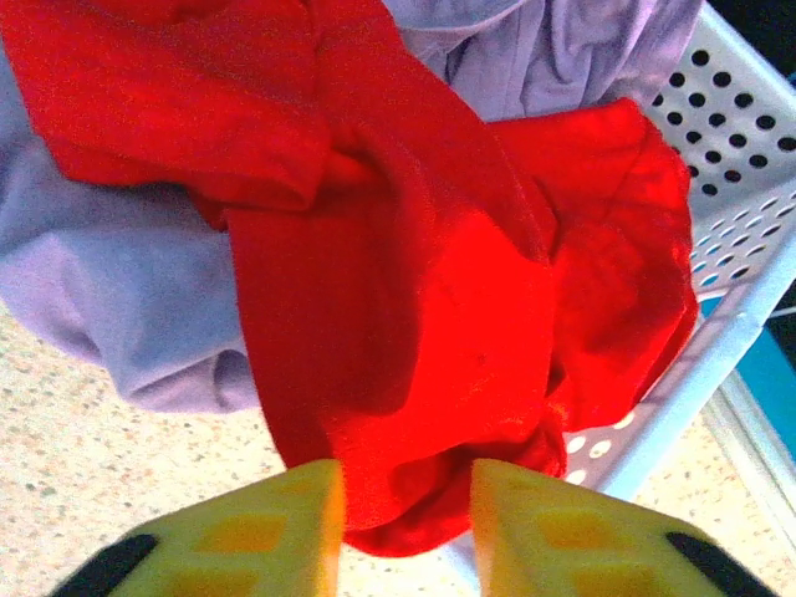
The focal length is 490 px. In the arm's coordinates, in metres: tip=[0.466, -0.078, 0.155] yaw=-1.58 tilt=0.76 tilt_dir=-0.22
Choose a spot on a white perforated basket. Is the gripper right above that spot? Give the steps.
White perforated basket: pixel (746, 162)
Going straight down, the gripper lands at: (390, 477)
Offset right in the image ≈ 0.195 m
Offset up in the image ≈ 0.144 m
Image right, in the arm's axes = (cos(yaw), sin(yaw)) = (cos(-1.58), sin(-1.58)) = (-0.009, -1.000)
Image up, in the arm's axes = (-sin(yaw), cos(yaw)) = (1.000, -0.009)
Move = offset right · image right + offset up · image up = 0.195 · (-0.009, -1.000) + 0.144 · (1.000, -0.009) = (0.142, -0.196) m
New position = tip + move = (0.466, -0.078) + (0.142, -0.196) = (0.608, -0.274) m
Length of the move = √(0.142² + (-0.196)²) = 0.242 m
Lined up (within 0.02 m)? 0.242 ≥ 0.02, so no
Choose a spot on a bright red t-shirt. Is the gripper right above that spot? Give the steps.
Bright red t-shirt: pixel (423, 286)
Going straight down, the gripper lands at: (390, 477)
Offset right in the image ≈ 0.002 m
Offset up in the image ≈ 0.037 m
Image right, in the arm's axes = (cos(yaw), sin(yaw)) = (cos(-1.58), sin(-1.58)) = (-0.009, -1.000)
Image up, in the arm's axes = (-sin(yaw), cos(yaw)) = (1.000, -0.009)
Move = offset right · image right + offset up · image up = 0.002 · (-0.009, -1.000) + 0.037 · (1.000, -0.009) = (0.037, -0.002) m
New position = tip + move = (0.466, -0.078) + (0.037, -0.002) = (0.503, -0.080) m
Length of the move = √(0.037² + (-0.002)²) = 0.037 m
Lined up (within 0.02 m)? 0.037 ≥ 0.02, so no
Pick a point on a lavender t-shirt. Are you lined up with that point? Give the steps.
Lavender t-shirt: pixel (112, 286)
Going straight down, the gripper lands at: (390, 477)
Offset right in the image ≈ -0.062 m
Offset up in the image ≈ 0.040 m
Image right, in the arm's axes = (cos(yaw), sin(yaw)) = (cos(-1.58), sin(-1.58)) = (-0.009, -1.000)
Image up, in the arm's axes = (-sin(yaw), cos(yaw)) = (1.000, -0.009)
Move = offset right · image right + offset up · image up = -0.062 · (-0.009, -1.000) + 0.040 · (1.000, -0.009) = (0.041, 0.062) m
New position = tip + move = (0.466, -0.078) + (0.041, 0.062) = (0.507, -0.016) m
Length of the move = √(0.041² + 0.062²) = 0.074 m
Lined up (within 0.02 m)? 0.074 ≥ 0.02, so no
